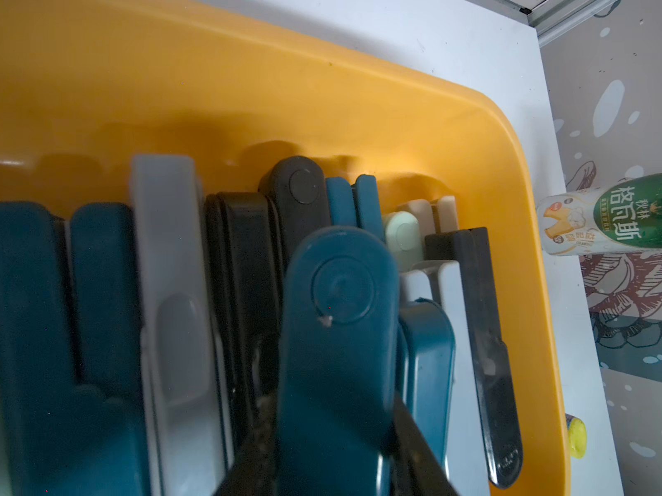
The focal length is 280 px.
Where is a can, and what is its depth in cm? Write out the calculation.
Pixel: (641, 214)
Edges: (615, 184), (628, 251)
Span in pixels = sqrt((628 - 615)^2 + (251 - 184)^2) = 68 px
Real span: about 6.0 cm
Distance from the camera = focal length * real span / span in pixels = 280 * 6.0 / 68 = 24.7 cm
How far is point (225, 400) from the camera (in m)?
0.10
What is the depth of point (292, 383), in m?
0.07
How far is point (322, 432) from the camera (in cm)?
7.3
